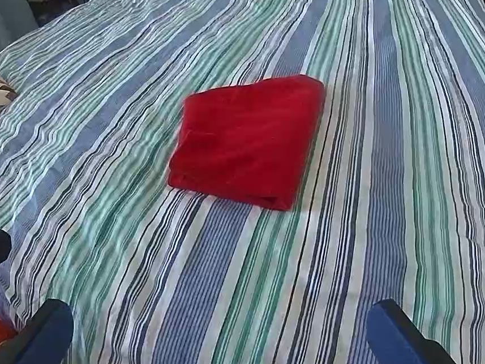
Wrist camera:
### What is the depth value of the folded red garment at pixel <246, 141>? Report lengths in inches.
approximately 19.2 inches

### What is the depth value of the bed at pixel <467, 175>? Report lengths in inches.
approximately 16.5 inches

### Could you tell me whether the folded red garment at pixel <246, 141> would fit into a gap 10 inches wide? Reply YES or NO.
YES

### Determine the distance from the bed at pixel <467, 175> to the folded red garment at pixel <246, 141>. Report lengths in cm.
approximately 33.8 centimeters

